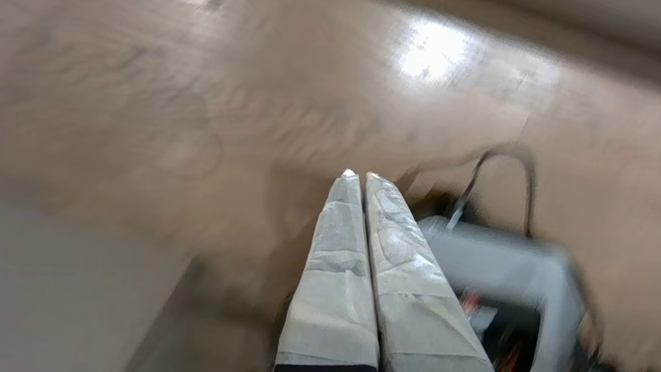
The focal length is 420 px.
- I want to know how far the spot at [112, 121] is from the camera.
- 32.9 inches.
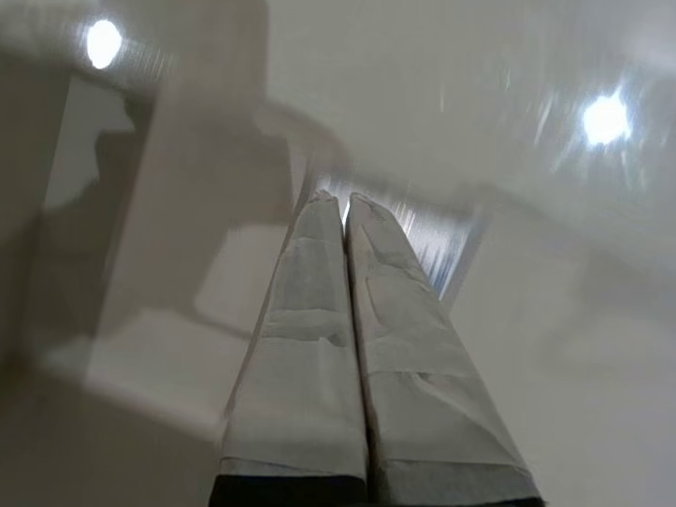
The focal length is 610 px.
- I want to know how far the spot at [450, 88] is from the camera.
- 10.2 inches.
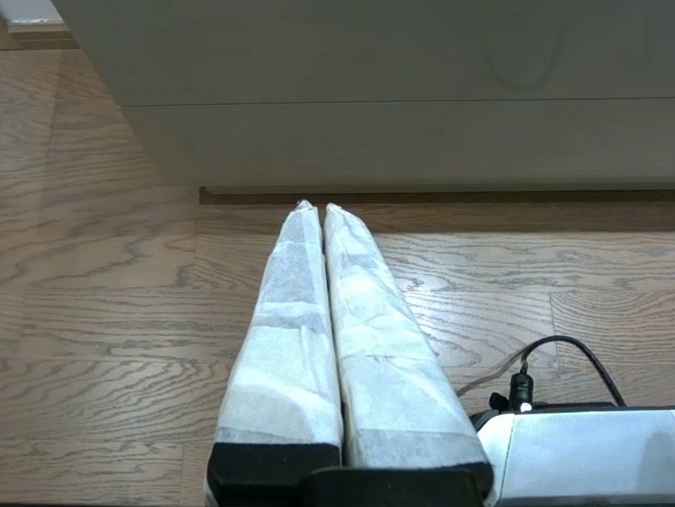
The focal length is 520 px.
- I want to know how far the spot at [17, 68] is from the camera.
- 40.7 inches.
